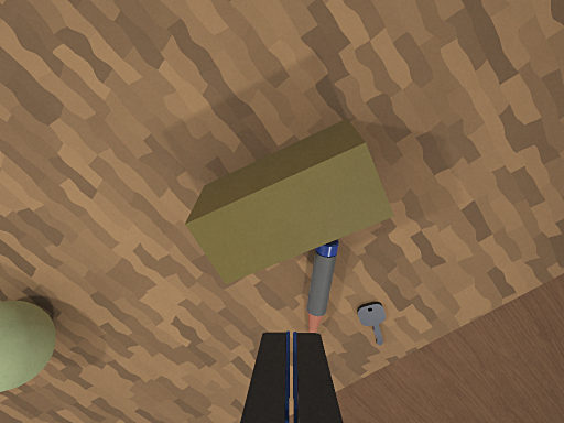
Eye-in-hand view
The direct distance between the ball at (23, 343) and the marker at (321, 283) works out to 21.9 centimetres.
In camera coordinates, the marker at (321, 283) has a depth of 27.7 centimetres.
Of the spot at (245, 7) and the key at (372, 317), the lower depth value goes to the spot at (245, 7).
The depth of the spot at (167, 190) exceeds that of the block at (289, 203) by 6.0 centimetres.
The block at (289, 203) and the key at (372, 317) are 15.9 centimetres apart.
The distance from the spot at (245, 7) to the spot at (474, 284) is 26.5 centimetres.
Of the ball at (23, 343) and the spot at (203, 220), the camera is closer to the spot at (203, 220).
